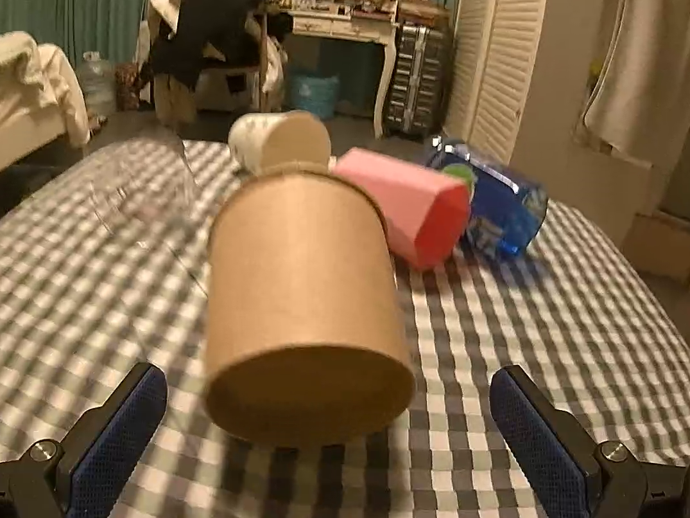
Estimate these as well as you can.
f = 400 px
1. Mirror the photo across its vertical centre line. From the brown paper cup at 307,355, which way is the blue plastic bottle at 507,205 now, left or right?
Left
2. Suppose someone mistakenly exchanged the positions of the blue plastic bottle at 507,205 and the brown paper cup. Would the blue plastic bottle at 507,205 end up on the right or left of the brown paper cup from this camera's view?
Left
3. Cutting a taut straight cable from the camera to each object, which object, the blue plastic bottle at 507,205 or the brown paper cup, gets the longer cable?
The blue plastic bottle
